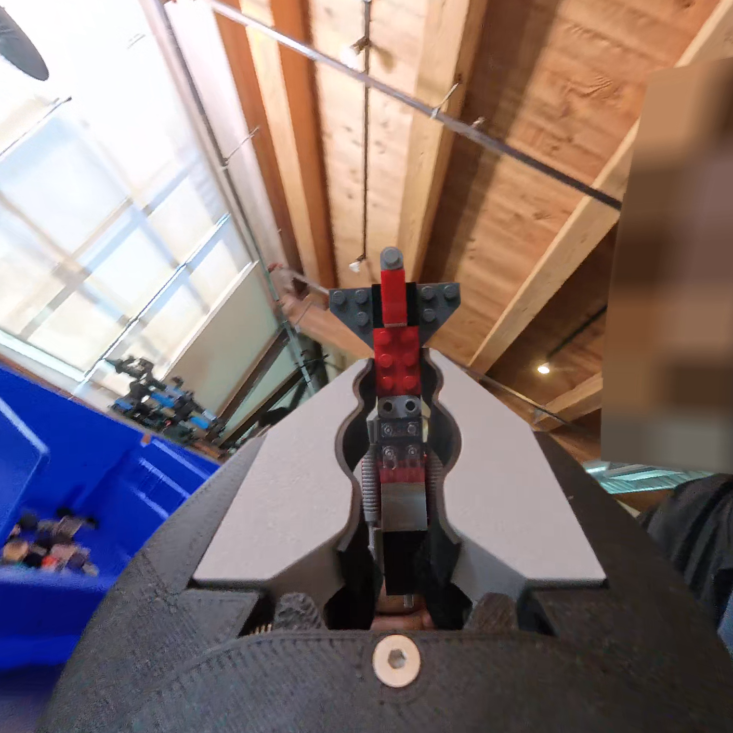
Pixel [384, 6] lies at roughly 2.49 metres from the camera.
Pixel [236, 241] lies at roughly 4.45 metres from the camera.
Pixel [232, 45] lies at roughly 3.04 metres from the camera.
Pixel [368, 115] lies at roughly 3.16 metres from the camera.
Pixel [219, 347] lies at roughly 5.07 metres from the camera.
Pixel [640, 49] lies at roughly 1.95 metres from the camera.
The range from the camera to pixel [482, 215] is 3.28 metres.
